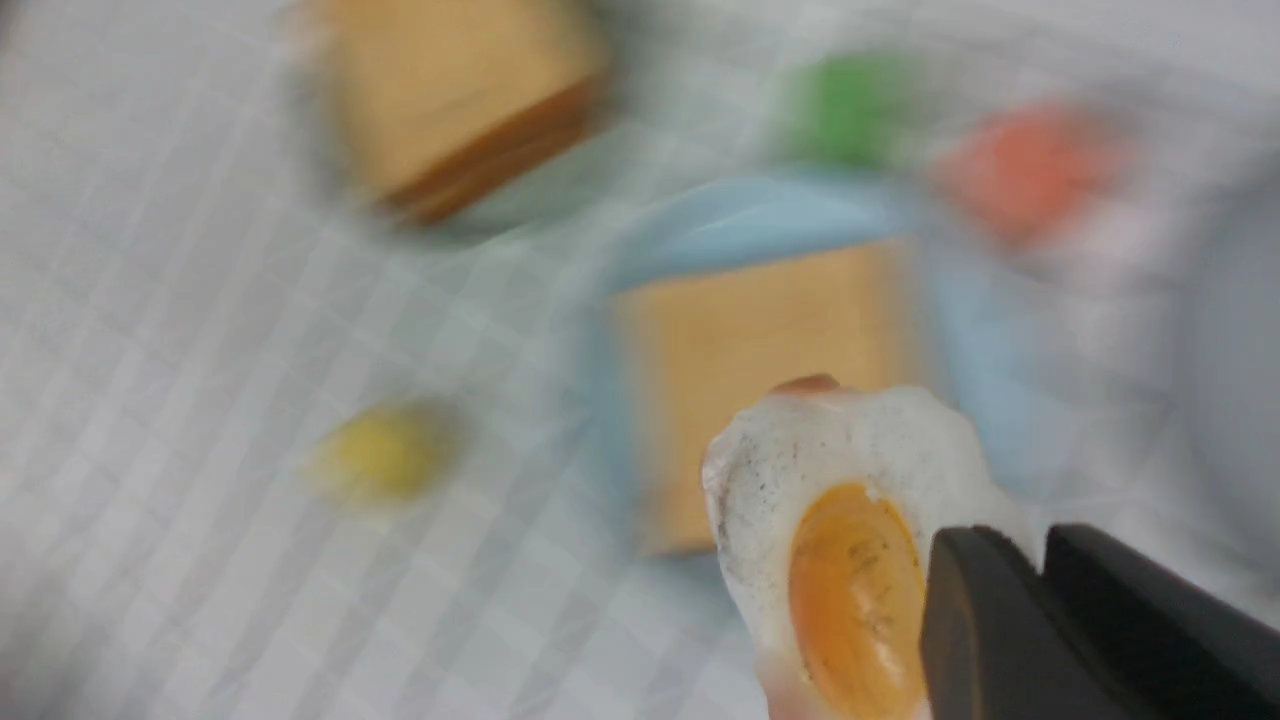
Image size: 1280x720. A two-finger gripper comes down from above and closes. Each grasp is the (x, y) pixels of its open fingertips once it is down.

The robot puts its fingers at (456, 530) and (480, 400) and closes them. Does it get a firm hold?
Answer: No

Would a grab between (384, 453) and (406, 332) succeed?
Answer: No

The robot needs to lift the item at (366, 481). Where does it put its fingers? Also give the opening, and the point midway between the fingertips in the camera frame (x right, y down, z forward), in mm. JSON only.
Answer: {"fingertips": [[392, 519], [412, 394]], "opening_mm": 61, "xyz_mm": [-125, 39, 442]}

